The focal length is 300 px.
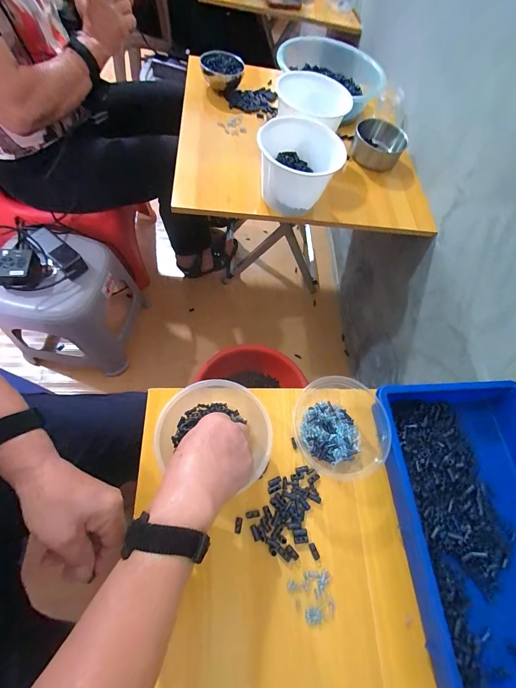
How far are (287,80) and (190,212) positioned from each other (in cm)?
38.3

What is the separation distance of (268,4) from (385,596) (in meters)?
1.802

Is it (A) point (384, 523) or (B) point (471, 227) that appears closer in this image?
(A) point (384, 523)

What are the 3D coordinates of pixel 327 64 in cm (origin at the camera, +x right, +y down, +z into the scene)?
(20.2, -81.0, 86.0)

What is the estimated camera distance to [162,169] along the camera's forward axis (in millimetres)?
760

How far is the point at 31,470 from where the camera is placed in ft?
0.922

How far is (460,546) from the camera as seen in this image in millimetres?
392

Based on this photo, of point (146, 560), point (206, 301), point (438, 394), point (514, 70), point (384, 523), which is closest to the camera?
point (146, 560)

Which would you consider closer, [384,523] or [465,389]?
[384,523]

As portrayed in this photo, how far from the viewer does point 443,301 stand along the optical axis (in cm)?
64.6

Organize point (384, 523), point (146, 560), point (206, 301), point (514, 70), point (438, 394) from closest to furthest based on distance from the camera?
point (146, 560) < point (384, 523) < point (438, 394) < point (514, 70) < point (206, 301)

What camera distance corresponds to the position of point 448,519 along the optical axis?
0.406 metres

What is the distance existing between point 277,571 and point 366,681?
5.58 inches

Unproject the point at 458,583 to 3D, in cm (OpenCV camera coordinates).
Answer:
(25.5, 30.5, 37.2)

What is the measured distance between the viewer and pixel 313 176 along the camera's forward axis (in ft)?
1.821

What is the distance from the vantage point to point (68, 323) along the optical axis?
2.474 ft

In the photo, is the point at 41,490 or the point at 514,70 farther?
the point at 514,70

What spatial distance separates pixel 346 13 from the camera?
4.041 feet

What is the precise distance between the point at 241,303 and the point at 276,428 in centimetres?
71.2

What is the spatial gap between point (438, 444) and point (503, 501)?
0.369 ft

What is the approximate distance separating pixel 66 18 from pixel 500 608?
52.78 inches

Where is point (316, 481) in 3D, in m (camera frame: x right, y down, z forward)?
(0.082, 0.193, 0.417)

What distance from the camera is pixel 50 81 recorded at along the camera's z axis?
0.562 meters
